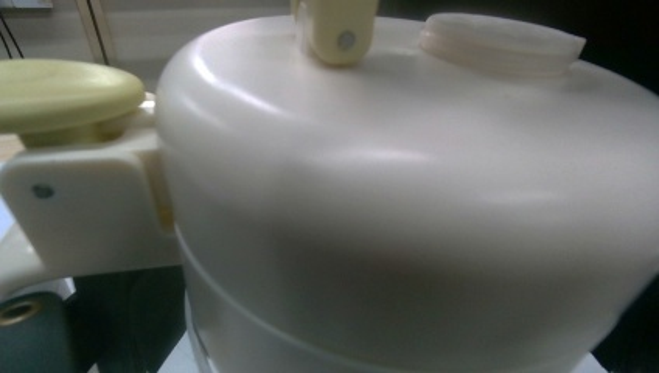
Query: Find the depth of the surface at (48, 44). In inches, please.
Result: 39.7 in
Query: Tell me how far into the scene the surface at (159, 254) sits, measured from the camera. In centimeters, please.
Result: 4.6 cm
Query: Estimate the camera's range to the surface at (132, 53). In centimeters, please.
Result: 116.4 cm
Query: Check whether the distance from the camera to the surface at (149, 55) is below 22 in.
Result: no
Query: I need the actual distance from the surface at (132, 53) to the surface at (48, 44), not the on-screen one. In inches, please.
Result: 8.9 in
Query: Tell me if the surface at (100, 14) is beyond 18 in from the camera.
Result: yes
